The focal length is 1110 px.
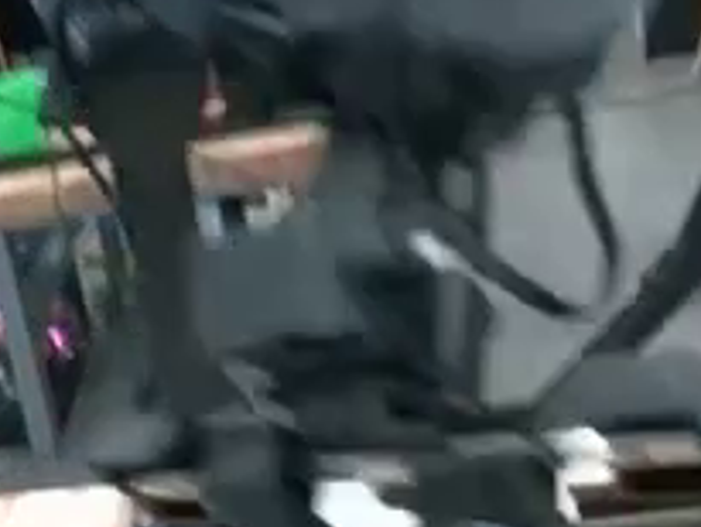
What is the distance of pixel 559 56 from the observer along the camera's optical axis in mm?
313

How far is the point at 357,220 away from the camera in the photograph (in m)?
0.300

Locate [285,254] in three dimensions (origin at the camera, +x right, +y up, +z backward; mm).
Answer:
(-18, 2, -299)

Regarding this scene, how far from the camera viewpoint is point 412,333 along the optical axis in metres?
0.316

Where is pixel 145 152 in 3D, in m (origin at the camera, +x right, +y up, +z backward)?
(-0.118, 0.064, -0.634)

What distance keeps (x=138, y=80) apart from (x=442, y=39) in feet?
1.097

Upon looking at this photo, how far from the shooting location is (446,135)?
1.093 feet

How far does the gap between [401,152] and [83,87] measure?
0.312m

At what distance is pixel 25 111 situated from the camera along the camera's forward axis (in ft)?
7.384

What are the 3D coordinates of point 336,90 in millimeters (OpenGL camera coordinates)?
(-6, 53, -358)

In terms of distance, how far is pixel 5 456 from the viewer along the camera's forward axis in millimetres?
2758

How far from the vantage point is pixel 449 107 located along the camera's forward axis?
12.86 inches

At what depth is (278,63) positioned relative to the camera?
36.7cm

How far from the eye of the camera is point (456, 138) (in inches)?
13.14
